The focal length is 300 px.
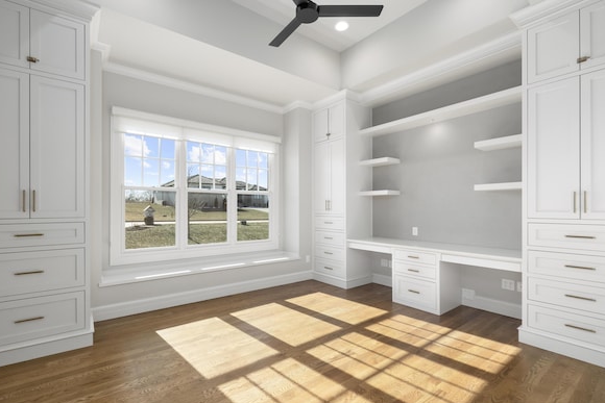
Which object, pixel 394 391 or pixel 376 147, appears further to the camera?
pixel 376 147

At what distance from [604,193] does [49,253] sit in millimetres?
4281

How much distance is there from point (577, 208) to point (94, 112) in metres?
4.46

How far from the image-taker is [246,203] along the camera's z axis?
480cm

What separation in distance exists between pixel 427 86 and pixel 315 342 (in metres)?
3.46

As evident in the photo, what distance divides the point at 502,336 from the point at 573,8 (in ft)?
9.10

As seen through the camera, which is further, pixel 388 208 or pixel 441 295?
pixel 388 208

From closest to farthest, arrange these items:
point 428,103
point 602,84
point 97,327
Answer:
point 602,84
point 97,327
point 428,103

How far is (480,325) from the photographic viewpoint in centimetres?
311

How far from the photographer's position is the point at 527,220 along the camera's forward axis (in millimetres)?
2695

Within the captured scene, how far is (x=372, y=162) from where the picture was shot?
14.5 ft

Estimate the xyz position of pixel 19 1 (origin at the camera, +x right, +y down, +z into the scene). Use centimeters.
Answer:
(-214, -151, 224)

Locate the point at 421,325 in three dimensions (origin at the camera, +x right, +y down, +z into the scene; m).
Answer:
(1.20, 1.26, 3.11)

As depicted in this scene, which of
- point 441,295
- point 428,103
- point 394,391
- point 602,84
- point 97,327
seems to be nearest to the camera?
point 394,391

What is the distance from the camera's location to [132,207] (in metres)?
3.72

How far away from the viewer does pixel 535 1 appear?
2568 mm

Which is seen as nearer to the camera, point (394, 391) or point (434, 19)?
point (394, 391)

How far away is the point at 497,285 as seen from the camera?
3471 mm

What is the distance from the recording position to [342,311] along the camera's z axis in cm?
347

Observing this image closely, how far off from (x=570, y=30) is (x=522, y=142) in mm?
887

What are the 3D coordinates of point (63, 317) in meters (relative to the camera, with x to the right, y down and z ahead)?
(-1.96, 0.95, 2.40)

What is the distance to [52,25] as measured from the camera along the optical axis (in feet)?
7.79

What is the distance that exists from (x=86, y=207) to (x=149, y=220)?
1.41 metres
